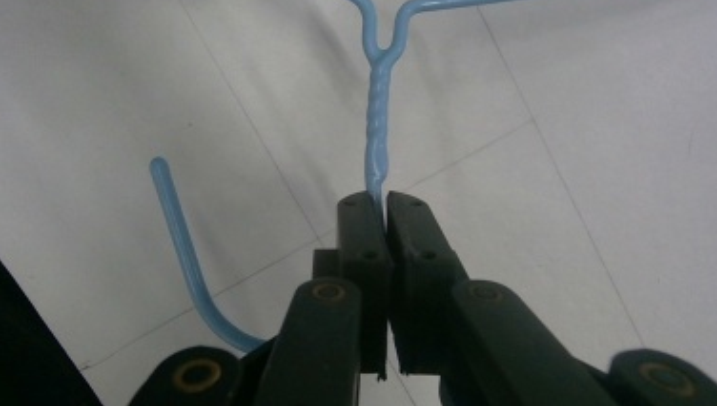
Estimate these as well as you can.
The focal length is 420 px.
Which is further into the scene, point (635, 284) or point (163, 37)? Answer: Point (635, 284)
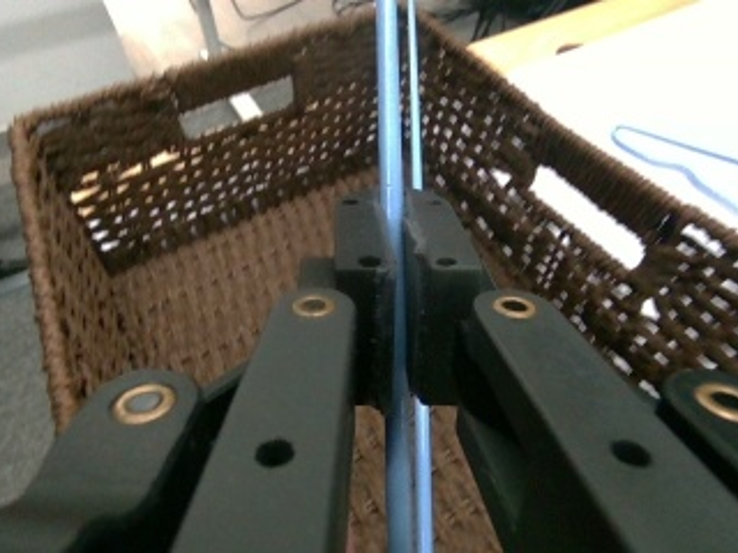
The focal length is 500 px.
Which is further into the scene, point (448, 222) or point (74, 372)? Answer: Point (74, 372)
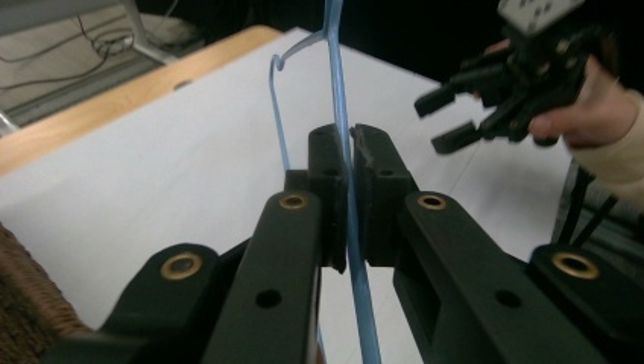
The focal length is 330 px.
Which is further into the scene, point (491, 279) or point (96, 166)? Answer: Point (96, 166)
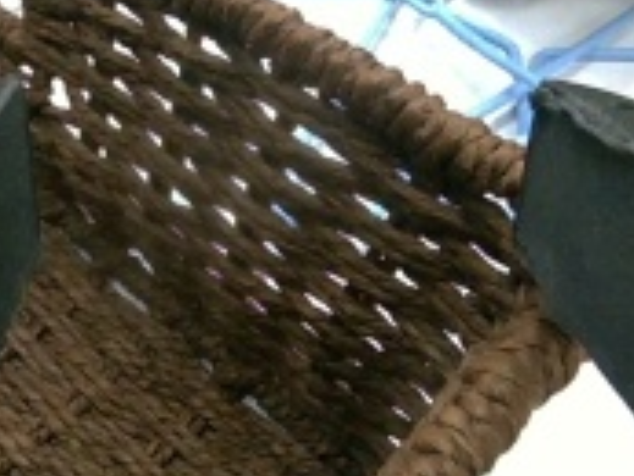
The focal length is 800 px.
Which is further into the scene, point (141, 56) or point (595, 184)? Answer: Point (141, 56)
